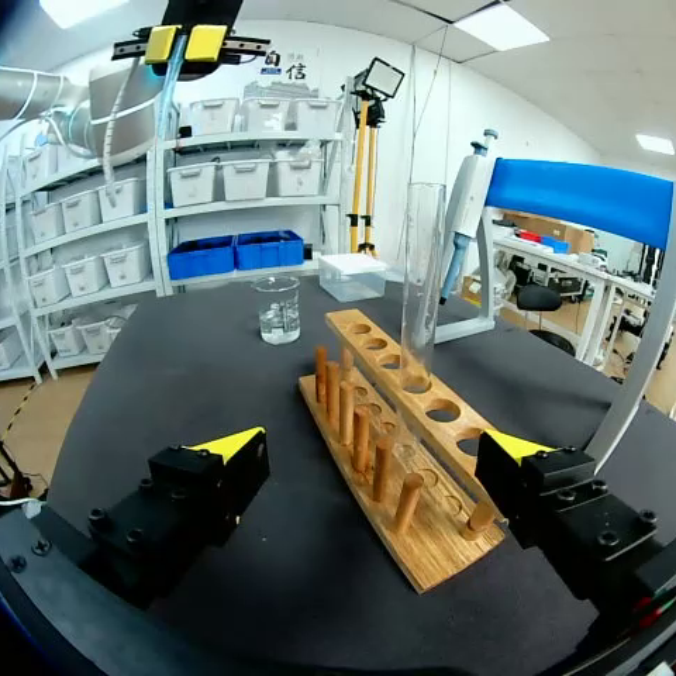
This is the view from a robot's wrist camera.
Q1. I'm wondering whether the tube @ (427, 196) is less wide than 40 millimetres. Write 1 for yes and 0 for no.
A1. 1

